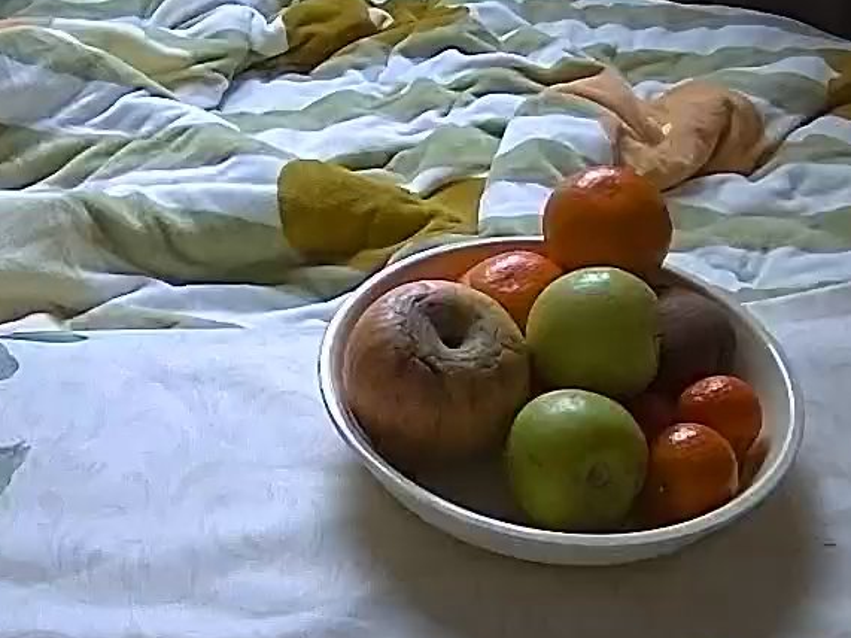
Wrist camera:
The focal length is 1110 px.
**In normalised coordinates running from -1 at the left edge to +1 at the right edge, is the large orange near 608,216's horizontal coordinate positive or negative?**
Positive.

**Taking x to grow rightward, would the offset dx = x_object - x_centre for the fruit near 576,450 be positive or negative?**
Positive.

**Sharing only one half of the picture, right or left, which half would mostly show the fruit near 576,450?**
Right.

